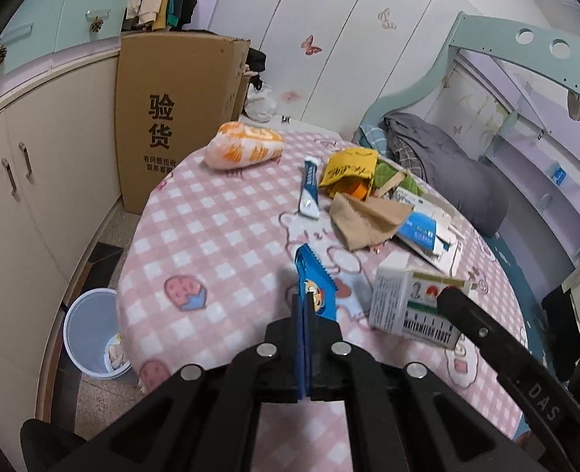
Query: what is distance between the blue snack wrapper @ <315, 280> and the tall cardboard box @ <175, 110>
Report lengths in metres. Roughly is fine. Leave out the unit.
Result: 0.83
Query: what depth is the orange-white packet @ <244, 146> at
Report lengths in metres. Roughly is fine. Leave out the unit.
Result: 0.23
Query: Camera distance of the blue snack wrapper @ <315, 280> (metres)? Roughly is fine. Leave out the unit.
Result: 0.16
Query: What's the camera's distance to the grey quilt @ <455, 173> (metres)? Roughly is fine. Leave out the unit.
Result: 0.97
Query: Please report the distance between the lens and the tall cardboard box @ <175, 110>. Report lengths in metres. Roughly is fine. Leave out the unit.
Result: 0.70
